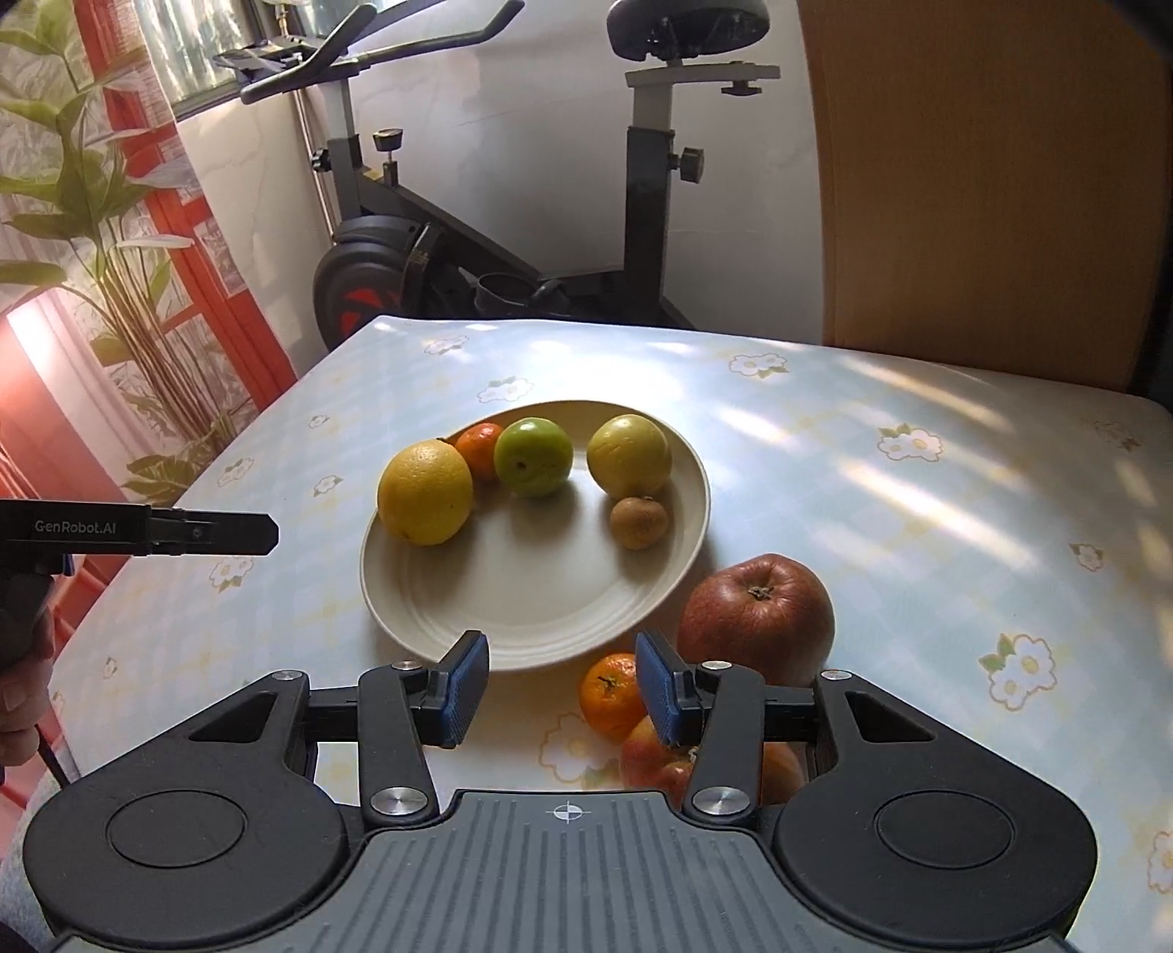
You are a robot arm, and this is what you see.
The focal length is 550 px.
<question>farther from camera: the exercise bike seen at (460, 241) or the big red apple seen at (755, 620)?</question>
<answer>The exercise bike</answer>
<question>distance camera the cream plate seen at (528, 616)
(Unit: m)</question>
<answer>About 0.277 m</answer>
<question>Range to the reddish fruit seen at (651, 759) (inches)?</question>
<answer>About 6.5 in</answer>
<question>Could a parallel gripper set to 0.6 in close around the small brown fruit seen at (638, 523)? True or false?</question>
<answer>False</answer>
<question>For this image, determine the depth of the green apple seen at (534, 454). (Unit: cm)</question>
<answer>About 30.6 cm</answer>
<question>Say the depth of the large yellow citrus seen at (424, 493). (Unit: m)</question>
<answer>About 0.297 m</answer>
